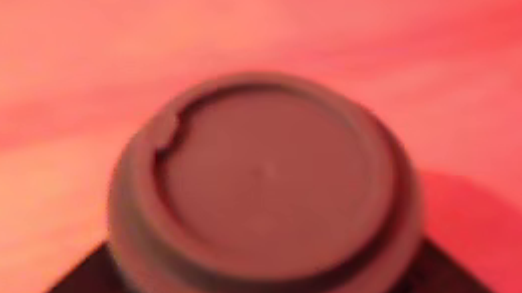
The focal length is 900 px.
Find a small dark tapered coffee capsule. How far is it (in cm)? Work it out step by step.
Position in the image: (267, 230)
Opposite edges: (110, 215), (421, 215)
Size in the image = 421 - 110 = 311 px
Physical size ≈ 3.3 cm
Depth = focal length · physical size / size in the image = 900 · 3.3 / 311 = 9.5 cm
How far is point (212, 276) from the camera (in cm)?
8.7
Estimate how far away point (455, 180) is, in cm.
15.0
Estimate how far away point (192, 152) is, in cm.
9.8
